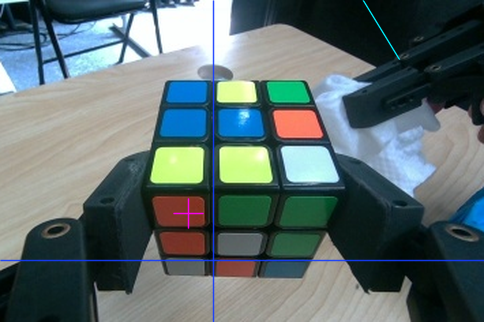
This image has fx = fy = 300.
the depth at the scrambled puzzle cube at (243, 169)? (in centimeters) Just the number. 7.6
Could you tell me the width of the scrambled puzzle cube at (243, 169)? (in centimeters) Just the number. 4.9
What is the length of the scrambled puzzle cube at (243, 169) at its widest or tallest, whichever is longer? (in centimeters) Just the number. 6.9
